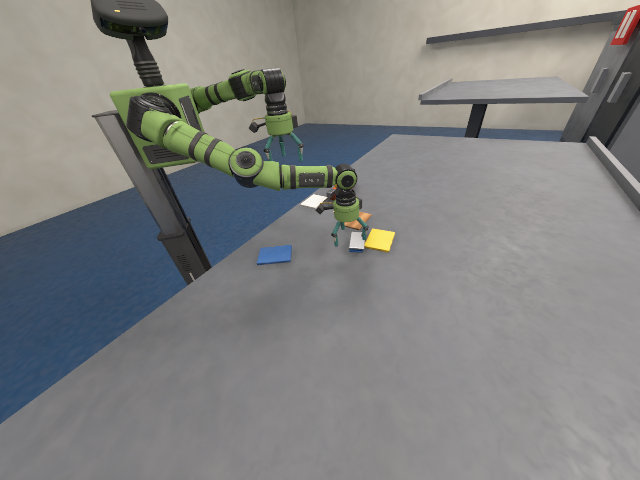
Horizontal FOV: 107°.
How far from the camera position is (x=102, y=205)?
3.568 metres

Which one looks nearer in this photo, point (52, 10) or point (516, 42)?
point (52, 10)

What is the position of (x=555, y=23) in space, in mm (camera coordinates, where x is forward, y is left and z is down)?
(3913, -3902, -3587)

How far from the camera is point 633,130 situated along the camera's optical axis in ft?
7.265

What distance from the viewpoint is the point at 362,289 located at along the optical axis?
70.3cm

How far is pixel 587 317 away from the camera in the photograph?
1.877 ft

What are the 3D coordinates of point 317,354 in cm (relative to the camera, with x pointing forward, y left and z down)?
(55.5, 0.6, 26.9)

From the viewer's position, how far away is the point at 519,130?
16.012ft

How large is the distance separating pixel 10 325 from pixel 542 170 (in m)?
3.765

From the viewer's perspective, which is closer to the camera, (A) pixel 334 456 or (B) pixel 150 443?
(A) pixel 334 456

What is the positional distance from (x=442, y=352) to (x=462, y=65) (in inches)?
252.30

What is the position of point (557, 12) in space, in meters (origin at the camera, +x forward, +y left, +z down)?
(3.933, -3.956, -3.789)

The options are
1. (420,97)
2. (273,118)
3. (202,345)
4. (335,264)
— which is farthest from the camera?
(420,97)

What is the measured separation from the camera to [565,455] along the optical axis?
0.385 meters

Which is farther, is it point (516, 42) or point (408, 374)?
point (516, 42)

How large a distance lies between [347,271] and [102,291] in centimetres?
237.5

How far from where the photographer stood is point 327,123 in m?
7.155

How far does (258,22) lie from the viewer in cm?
528.3

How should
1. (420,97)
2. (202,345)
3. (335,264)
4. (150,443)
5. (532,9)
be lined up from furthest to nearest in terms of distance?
1. (532,9)
2. (420,97)
3. (335,264)
4. (202,345)
5. (150,443)

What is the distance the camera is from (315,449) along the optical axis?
0.417m

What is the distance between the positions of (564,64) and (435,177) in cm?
544.3

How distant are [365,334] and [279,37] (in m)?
7.531

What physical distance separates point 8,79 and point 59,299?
2.912 metres
